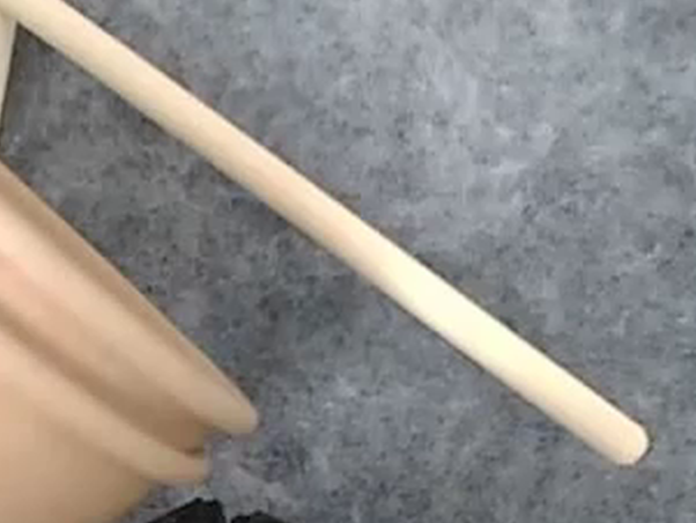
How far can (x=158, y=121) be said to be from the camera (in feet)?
0.485

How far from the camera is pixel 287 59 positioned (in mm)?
152

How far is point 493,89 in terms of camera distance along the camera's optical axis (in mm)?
153

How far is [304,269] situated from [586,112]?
1.82 inches

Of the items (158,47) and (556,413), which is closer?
(556,413)

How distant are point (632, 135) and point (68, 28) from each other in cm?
8.0

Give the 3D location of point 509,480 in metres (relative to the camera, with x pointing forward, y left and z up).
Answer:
(0.140, -0.022, -0.030)

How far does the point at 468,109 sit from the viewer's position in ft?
0.498

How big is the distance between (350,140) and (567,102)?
1.24 inches

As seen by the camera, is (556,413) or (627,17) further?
(627,17)

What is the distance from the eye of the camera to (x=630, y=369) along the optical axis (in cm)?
14.5

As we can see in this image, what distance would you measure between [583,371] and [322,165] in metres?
0.046

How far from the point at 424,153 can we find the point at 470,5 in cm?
2.3

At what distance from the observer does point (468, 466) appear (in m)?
0.140

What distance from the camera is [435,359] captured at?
0.470 ft

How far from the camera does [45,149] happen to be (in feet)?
0.480

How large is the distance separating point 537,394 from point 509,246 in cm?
2.5

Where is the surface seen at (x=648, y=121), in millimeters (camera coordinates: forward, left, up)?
(153, -43, 20)

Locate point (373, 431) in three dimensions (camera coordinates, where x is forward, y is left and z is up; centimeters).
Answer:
(14.0, -0.3, -2.3)

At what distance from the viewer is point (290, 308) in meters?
0.144
